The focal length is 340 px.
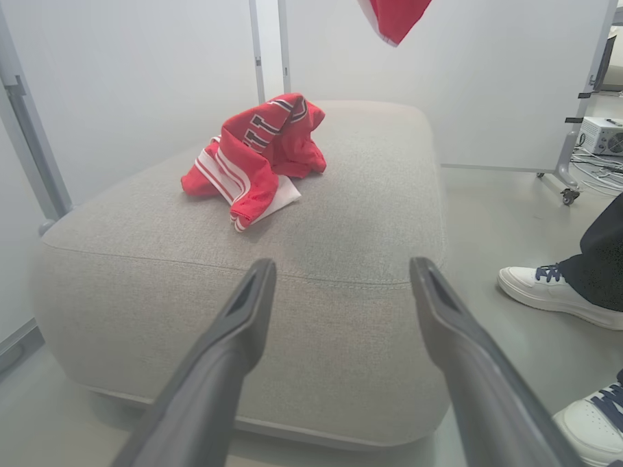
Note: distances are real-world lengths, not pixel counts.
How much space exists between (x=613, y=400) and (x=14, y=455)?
2.870 ft

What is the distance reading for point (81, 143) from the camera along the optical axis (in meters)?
0.735

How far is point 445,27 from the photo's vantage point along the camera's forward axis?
1038 millimetres

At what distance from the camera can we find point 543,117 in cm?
108.3

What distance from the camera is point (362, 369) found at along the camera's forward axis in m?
0.328

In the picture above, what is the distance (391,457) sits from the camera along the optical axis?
474mm

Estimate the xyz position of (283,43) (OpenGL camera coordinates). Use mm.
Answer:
(-107, 711, -1231)

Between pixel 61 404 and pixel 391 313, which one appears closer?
pixel 391 313

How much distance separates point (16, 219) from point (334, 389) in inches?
25.38

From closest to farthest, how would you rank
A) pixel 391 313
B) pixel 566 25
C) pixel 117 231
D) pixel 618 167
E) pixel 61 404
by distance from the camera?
pixel 391 313 → pixel 117 231 → pixel 61 404 → pixel 566 25 → pixel 618 167

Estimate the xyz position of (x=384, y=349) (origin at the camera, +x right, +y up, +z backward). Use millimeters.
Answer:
(69, -111, -317)

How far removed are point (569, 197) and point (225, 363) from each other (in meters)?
1.388

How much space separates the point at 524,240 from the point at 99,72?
1171mm

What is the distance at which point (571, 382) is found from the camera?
540mm

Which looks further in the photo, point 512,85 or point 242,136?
point 512,85

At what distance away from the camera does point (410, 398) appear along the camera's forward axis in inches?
13.37

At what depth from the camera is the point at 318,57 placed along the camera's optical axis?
3.954 feet

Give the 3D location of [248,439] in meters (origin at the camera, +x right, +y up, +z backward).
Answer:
(-0.093, -0.308, -0.516)

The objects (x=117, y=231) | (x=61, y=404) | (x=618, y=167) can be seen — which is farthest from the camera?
(x=618, y=167)

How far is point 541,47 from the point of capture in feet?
3.221

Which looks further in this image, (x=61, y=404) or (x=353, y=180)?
(x=61, y=404)

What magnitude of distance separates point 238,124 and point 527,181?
1.379 meters

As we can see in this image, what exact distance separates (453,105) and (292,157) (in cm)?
96.8
